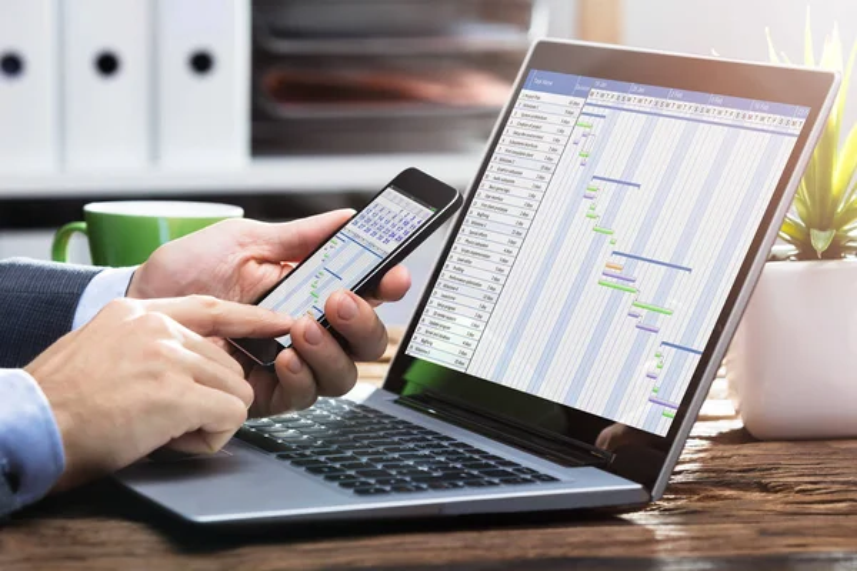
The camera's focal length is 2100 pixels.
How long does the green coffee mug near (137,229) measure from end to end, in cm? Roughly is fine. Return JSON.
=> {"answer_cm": 11}
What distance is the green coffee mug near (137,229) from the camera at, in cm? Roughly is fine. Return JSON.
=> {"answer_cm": 122}
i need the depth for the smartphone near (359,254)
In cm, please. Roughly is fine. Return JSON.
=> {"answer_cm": 108}
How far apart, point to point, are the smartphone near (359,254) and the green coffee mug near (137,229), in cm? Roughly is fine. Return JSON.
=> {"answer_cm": 19}
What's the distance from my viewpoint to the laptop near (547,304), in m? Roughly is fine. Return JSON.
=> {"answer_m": 1.04}
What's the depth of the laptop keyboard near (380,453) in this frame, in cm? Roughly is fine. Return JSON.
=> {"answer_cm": 97}
